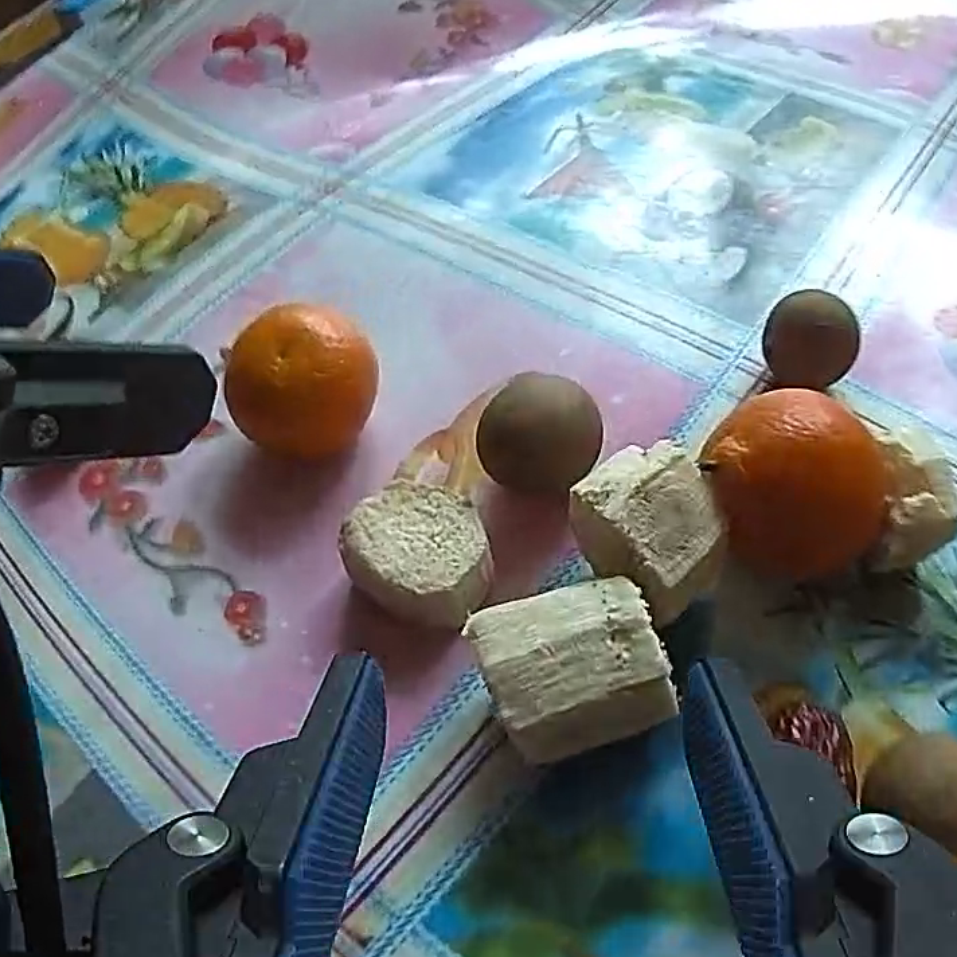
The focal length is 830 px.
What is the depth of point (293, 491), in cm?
17.6
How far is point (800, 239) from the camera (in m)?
0.21
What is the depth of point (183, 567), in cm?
16.6
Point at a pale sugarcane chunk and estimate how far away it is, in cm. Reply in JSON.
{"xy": [578, 675], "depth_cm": 12.1}
